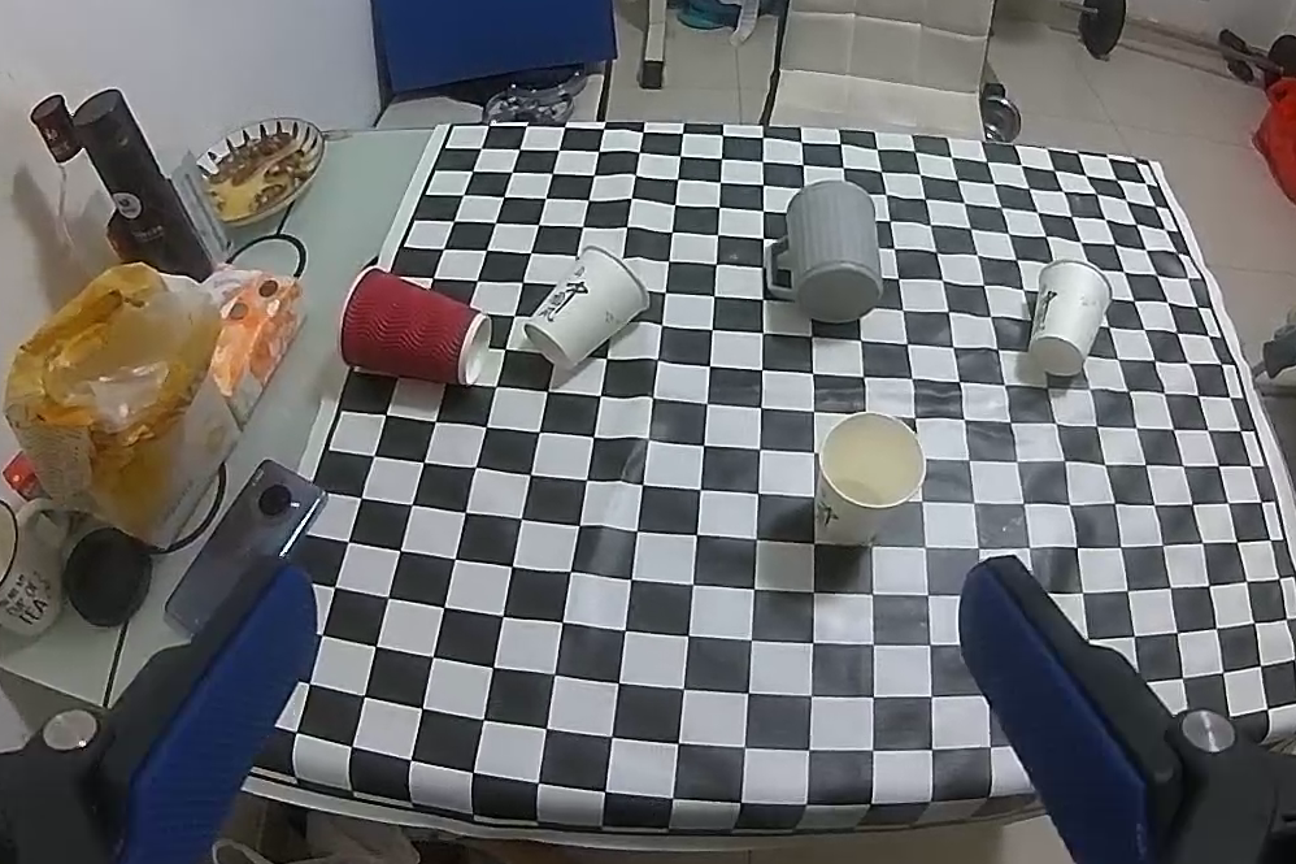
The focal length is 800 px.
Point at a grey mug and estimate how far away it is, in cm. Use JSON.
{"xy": [825, 259], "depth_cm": 65.8}
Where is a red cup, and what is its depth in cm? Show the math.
Location: (400, 329)
Edge pixels: (403, 377), (424, 286)
Apparent span = √((424 - 403)² + (377 - 286)²) = 93 px
Physical span ≈ 7.7 cm
Depth = focal length × physical span / apparent span = 800 × 7.7 / 93 = 66.2 cm
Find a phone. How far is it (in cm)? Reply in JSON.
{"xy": [277, 504], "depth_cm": 59.4}
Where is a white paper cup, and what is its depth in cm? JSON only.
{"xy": [869, 464], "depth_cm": 52.4}
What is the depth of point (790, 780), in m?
0.465
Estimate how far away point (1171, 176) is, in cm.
196.2
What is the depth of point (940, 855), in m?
0.972
